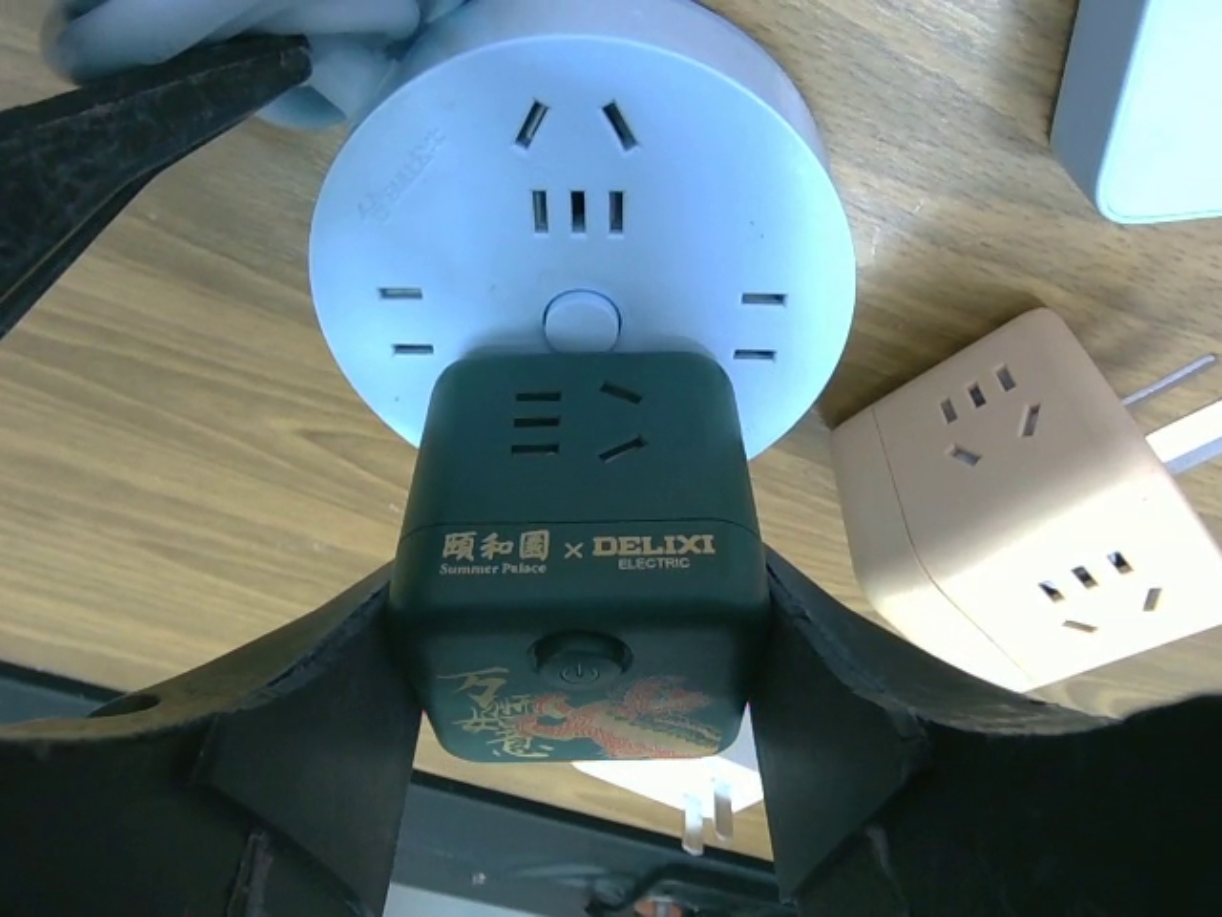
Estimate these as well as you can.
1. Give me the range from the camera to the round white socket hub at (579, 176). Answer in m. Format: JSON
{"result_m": 0.120}
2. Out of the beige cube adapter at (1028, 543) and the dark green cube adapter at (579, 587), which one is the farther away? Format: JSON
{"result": "beige cube adapter"}
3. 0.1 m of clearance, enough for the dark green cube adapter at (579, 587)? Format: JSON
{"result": true}
